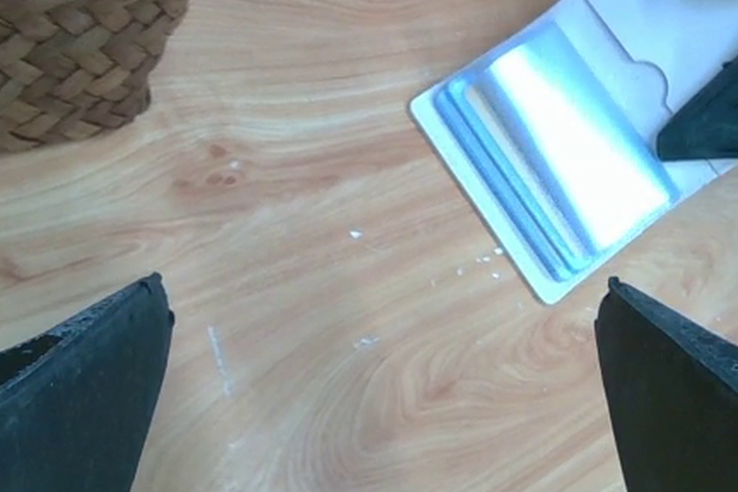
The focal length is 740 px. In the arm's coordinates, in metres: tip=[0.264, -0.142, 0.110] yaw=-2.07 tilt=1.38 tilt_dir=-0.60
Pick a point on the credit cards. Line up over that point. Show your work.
Credit cards: pixel (501, 176)
Spot straight below the gripper: (227, 393)
Offset right in the picture ≈ 0.106 m
Offset up in the picture ≈ 0.102 m
Picture right, in the arm's axes = (cos(yaw), sin(yaw)) = (cos(-2.07), sin(-2.07)) = (-0.479, -0.878)
Picture up, in the arm's axes = (-sin(yaw), cos(yaw)) = (0.878, -0.479)
Move = offset right · picture right + offset up · picture up = 0.106 · (-0.479, -0.878) + 0.102 · (0.878, -0.479) = (0.039, -0.142) m
Target = tip + move = (0.264, -0.142) + (0.039, -0.142) = (0.303, -0.284) m
Length of the move = √(0.039² + (-0.142)²) = 0.147 m
Already lined up (within 0.02 m)? 0.147 ≥ 0.02, so no
